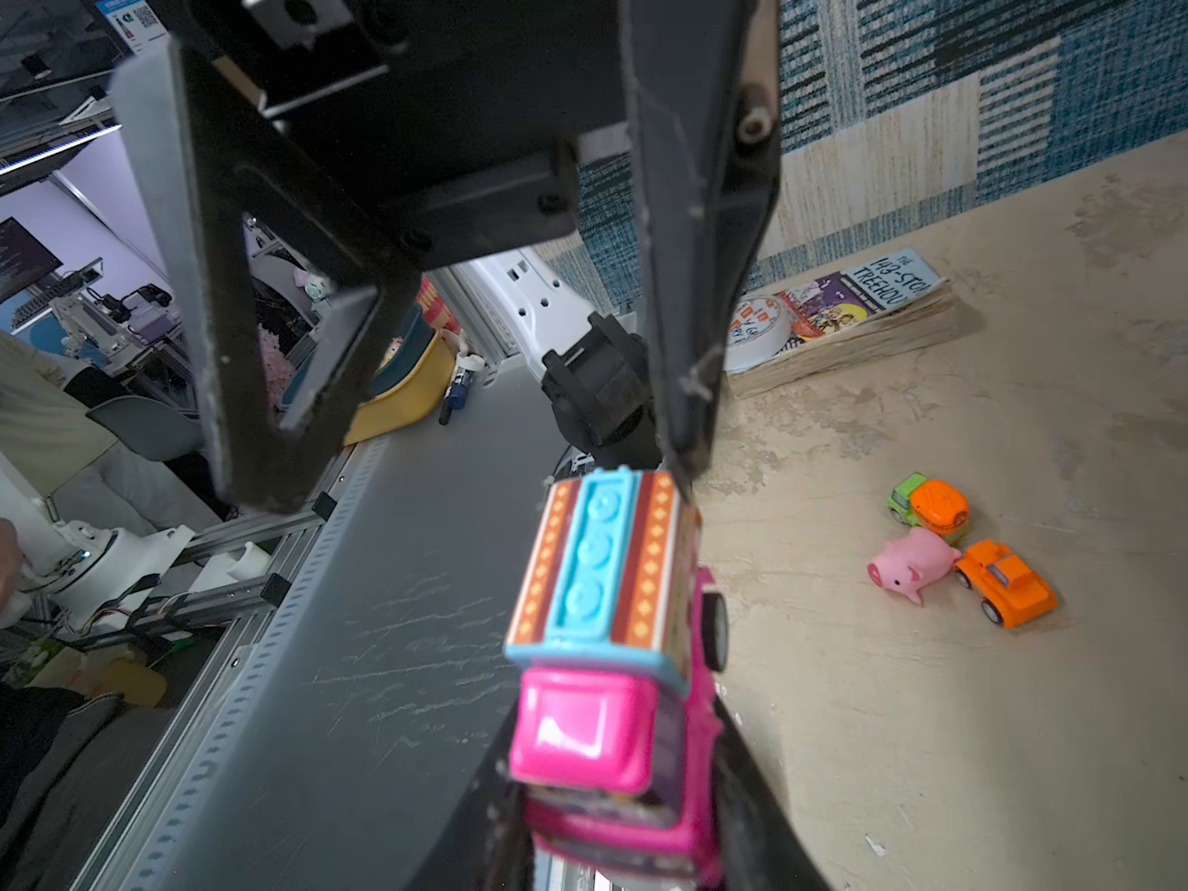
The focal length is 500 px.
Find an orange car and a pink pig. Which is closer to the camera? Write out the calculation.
Orange car: pixel (1006, 582), depth ~ 27.2 cm
Pink pig: pixel (912, 562), depth ~ 29.9 cm
Depths: 27.2 < 29.9
Closer to the camera: orange car
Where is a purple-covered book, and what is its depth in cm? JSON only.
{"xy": [853, 317], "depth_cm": 46.4}
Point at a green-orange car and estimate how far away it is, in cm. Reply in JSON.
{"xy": [931, 504], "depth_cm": 31.2}
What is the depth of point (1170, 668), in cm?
24.3
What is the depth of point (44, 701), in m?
0.680
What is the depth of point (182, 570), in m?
0.737
